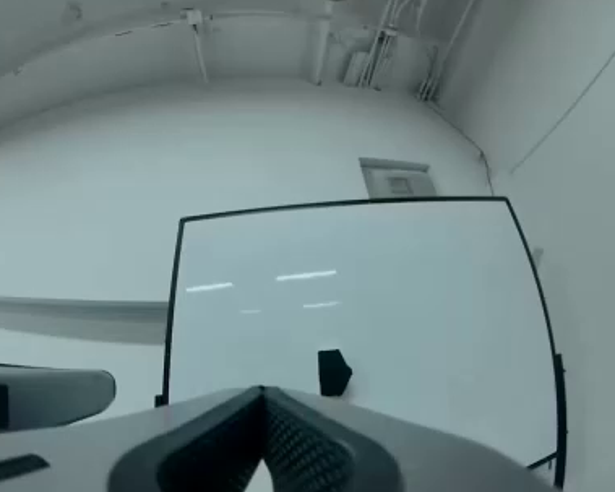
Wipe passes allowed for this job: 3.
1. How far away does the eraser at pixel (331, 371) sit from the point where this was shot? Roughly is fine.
56 cm
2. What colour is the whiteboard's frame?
Black
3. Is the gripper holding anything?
No, nothing can be seen held in the gripper.
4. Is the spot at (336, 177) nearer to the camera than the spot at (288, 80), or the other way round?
the spot at (336, 177)
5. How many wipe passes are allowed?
This job allows 3 wipe passes.
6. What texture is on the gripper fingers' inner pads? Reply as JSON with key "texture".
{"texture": "crosshatched"}
